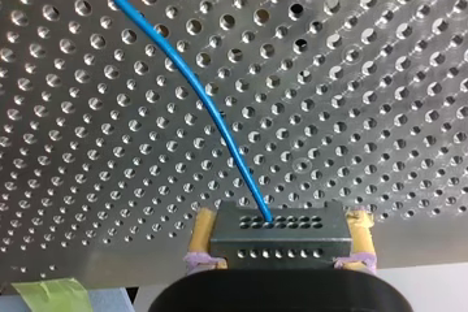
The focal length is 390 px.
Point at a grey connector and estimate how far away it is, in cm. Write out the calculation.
Position in the image: (280, 241)
Edges: (211, 235), (349, 235)
Apparent size = 349 - 211 = 138 px
Actual size: about 3.8 cm
Distance from the camera = focal length * actual size / apparent size = 390 * 3.8 / 138 = 10.7 cm
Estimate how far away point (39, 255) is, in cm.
36.2
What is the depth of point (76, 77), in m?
0.250
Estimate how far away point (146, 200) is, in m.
0.316
